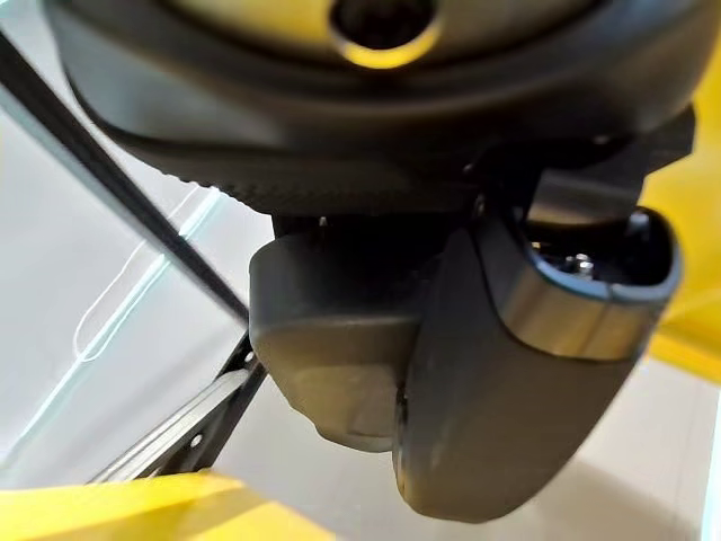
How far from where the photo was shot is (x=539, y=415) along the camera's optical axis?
66 mm

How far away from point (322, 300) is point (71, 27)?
62 mm

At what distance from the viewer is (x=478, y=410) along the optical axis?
6.8 cm

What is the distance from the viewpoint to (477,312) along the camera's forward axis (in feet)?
0.203

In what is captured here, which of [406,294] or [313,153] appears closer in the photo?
[313,153]

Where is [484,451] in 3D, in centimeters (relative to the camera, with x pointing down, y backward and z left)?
(3.6, -7.4, -2.4)

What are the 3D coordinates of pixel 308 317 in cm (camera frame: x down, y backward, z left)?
(0.8, -8.3, 1.7)

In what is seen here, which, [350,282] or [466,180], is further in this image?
[350,282]

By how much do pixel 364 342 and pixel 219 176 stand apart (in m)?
0.048

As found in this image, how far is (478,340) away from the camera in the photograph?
0.062 metres

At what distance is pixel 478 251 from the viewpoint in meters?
0.061

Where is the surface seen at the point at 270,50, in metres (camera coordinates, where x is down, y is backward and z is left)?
(-0.032, -0.046, 0.014)

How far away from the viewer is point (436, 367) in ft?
0.245

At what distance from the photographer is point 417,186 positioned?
0.061 metres

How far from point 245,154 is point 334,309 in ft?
0.129

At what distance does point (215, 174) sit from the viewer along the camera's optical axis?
6.1cm

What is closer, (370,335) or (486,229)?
(486,229)

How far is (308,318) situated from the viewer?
83 mm

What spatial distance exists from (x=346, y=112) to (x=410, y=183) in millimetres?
16

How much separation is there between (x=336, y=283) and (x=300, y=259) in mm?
12

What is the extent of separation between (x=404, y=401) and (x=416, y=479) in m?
0.019
